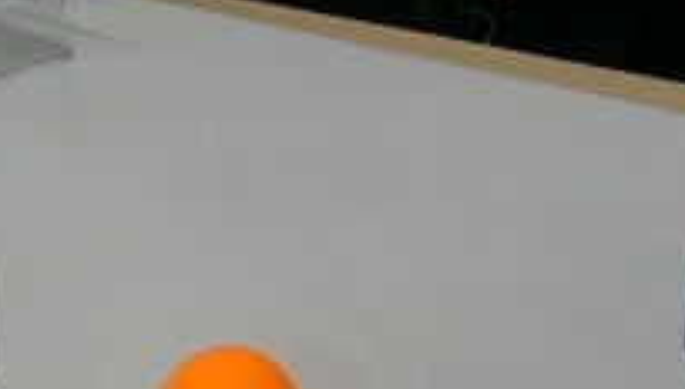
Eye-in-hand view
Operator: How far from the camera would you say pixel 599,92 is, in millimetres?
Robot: 469
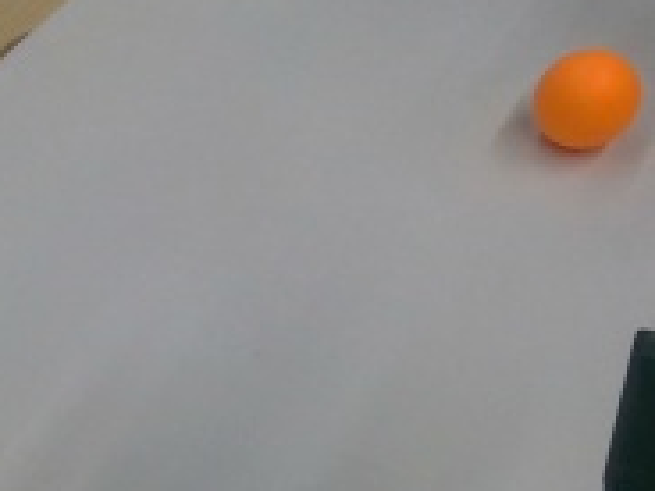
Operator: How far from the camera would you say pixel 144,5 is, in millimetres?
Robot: 470
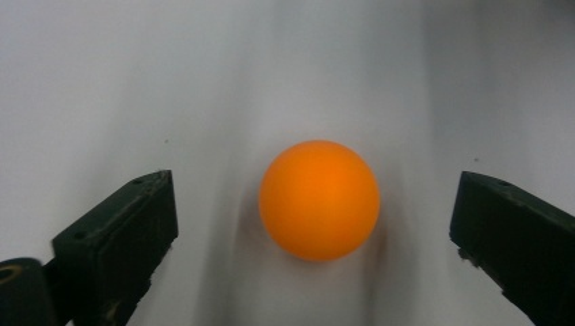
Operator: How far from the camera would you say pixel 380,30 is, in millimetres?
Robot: 148
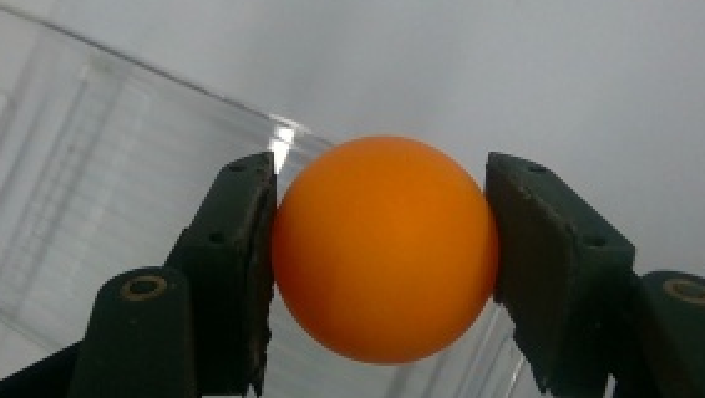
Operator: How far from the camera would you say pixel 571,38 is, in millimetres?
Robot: 247
